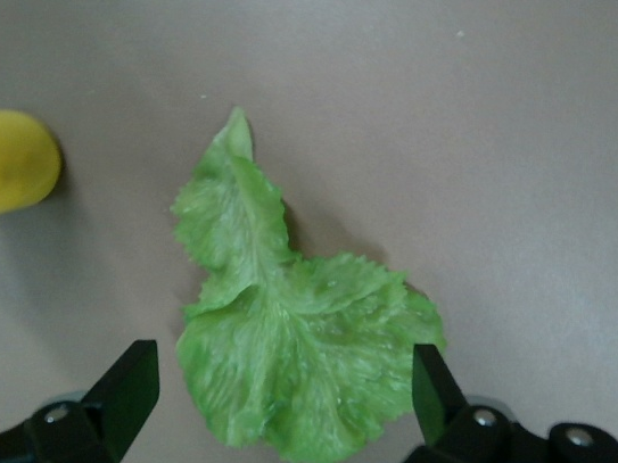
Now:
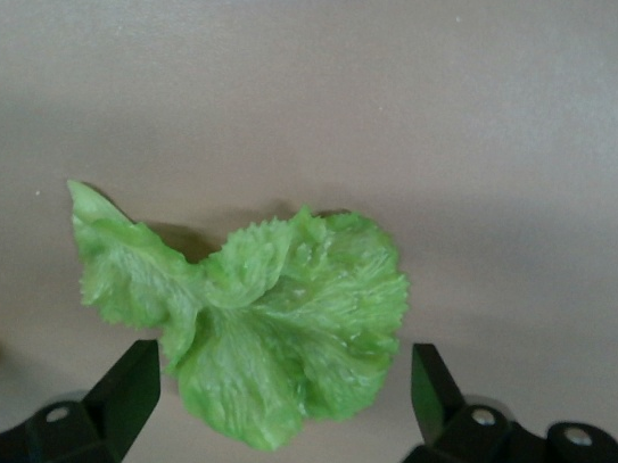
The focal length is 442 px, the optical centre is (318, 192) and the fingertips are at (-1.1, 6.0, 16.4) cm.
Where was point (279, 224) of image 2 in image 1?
[382, 273]
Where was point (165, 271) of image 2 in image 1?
[257, 235]
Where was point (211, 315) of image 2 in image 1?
[255, 294]
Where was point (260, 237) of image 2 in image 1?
[361, 272]
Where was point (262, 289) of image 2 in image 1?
[320, 310]
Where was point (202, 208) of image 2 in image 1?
[315, 207]
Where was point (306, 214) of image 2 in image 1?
[400, 278]
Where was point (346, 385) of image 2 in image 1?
[322, 438]
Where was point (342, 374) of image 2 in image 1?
[325, 426]
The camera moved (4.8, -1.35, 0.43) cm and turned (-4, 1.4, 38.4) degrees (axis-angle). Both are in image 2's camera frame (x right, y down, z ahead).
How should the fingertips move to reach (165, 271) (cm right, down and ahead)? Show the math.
Same point in image 1: (257, 235)
Lens distortion: small
Corrected for the turn = (257, 235) rotated by (4, -1.4, -38.4) degrees = (277, 238)
Shift in x = 277 − 165 = 112 px
Pixels from centre = 277 − 318 = -41 px
Depth = (focal length × move right − pixels from centre × move ahead) ÷ shift = (442 × 4.8 − (-41) × 0.43) ÷ 112 = (2121.6 − (-17.63)) ÷ 112 = 2139.23 ÷ 112 = 19.1 cm
Right of the camera = (x − centre x) × depth ÷ focal length = (165 − 318) × 19.1 ÷ 442 = -6.6 cm
Down from the camera = (y − centre y) × depth ÷ focal length = (271 − 192) × 19.1 ÷ 442 = 3.4 cm
From the fingertips = (right, down, depth) − fingertips = (-6.6, 3.4, 19.1) − (-1.1, 6.0, 16.4) = (-5.5, -2.6, 2.7) cm
Between the fingers? no
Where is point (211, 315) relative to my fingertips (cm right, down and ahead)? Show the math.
Same point in image 1: (255, 294)
Lens distortion: small
Corrected for the turn = (255, 294) rotated by (4, -1.4, -38.4) degrees = (312, 284)
Shift in x = 312 − 211 = 101 px
Pixels from centre = 312 − 318 = -6 px
Depth = (focal length × move right − pixels from centre × move ahead) ÷ shift = (442 × 4.8 − (-6) × 0.43) ÷ 101 = (2121.6 − (-2.58)) ÷ 101 = 2124.18 ÷ 101 = 21.0 cm
Right of the camera = (x − centre x) × depth ÷ focal length = (211 − 318) × 21.0 ÷ 442 = -5.1 cm
Down from the camera = (y − centre y) × depth ÷ focal length = (315 − 192) × 21.0 ÷ 442 = 5.8 cm
From the fingertips = (right, down, depth) − fingertips = (-5.1, 5.8, 21.0) − (-1.1, 6.0, 16.4) = (-4.0, -0.2, 4.6) cm
Between the fingers? no
